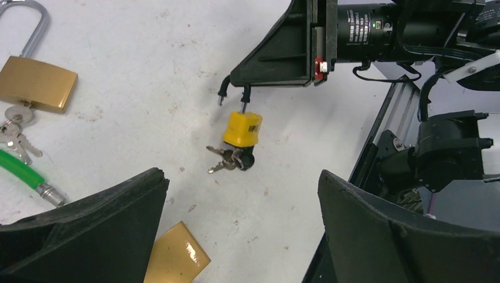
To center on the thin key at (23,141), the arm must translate left.
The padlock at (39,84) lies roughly 0.230 meters from the fingertips.
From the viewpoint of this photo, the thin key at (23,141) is 0.231 meters away.
